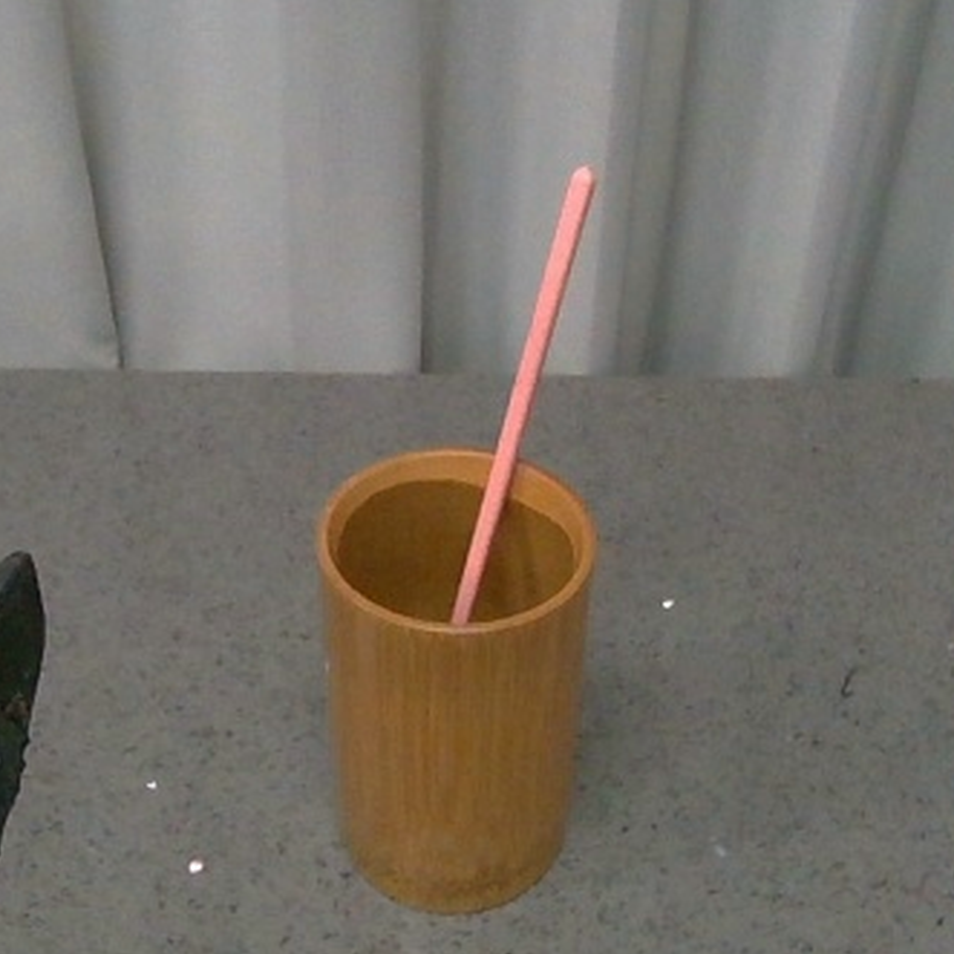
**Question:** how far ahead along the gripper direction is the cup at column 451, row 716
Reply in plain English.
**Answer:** The axial distance from the jaws to the cup at column 451, row 716 is 5.9 in.

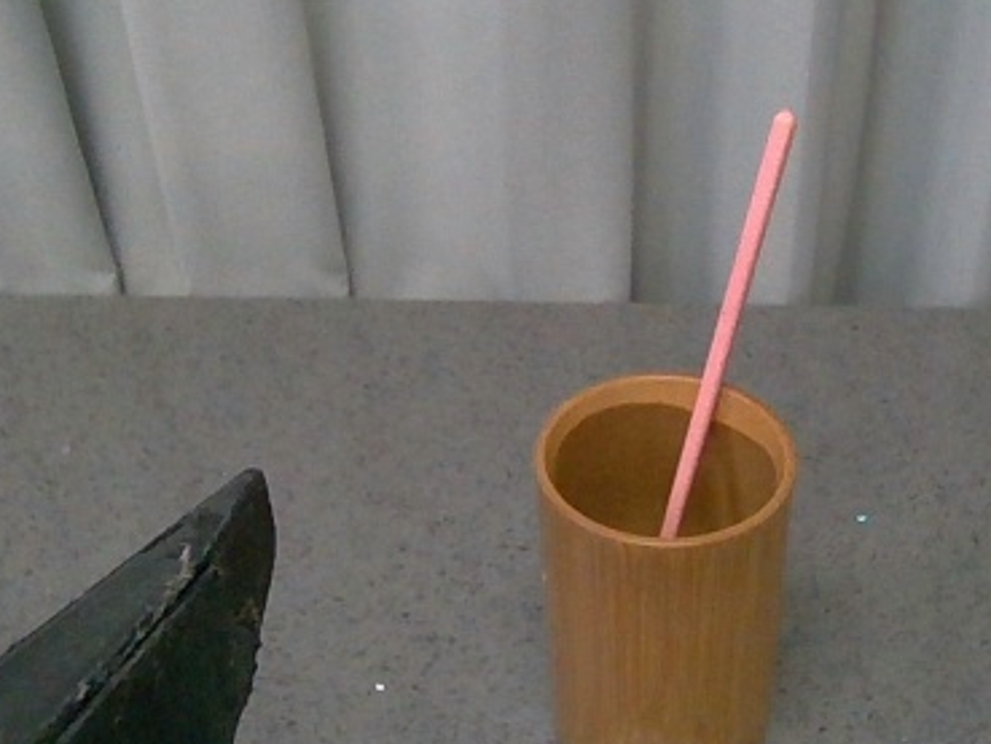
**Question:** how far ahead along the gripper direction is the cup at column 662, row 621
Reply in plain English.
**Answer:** The axial distance from the jaws to the cup at column 662, row 621 is 5.8 in.

